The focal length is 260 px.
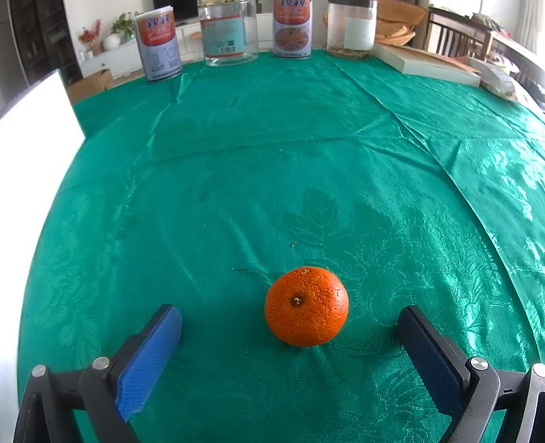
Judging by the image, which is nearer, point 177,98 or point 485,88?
point 177,98

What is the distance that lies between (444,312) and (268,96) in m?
0.255

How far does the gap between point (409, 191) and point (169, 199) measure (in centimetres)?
16.3

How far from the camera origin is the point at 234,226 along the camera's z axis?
5.76 inches

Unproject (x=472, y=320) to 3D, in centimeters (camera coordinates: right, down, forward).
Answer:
(10.4, 5.1, 9.8)

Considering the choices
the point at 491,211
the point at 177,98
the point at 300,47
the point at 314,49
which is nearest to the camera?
the point at 491,211

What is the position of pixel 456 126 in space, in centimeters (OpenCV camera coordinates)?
(20.4, -11.1, 22.2)

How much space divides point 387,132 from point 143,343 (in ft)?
0.763

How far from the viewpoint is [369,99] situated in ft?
0.822

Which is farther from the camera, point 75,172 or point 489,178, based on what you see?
point 75,172

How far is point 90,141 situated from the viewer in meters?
0.238

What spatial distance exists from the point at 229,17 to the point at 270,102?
196 mm

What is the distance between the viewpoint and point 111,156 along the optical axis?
208 mm

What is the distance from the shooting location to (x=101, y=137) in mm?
238

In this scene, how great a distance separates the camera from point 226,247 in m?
0.137

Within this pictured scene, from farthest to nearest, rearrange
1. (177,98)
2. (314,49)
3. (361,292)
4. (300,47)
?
(314,49) > (300,47) > (177,98) > (361,292)

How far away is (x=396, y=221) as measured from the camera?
14.2cm

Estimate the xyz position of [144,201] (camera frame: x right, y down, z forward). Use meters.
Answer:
(-0.090, -0.014, 0.164)

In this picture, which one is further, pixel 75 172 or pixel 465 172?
pixel 75 172

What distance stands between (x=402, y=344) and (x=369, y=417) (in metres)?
0.036

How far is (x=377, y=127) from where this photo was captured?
8.26 inches

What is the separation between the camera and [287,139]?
0.653 ft

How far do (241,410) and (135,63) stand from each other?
2.919 metres
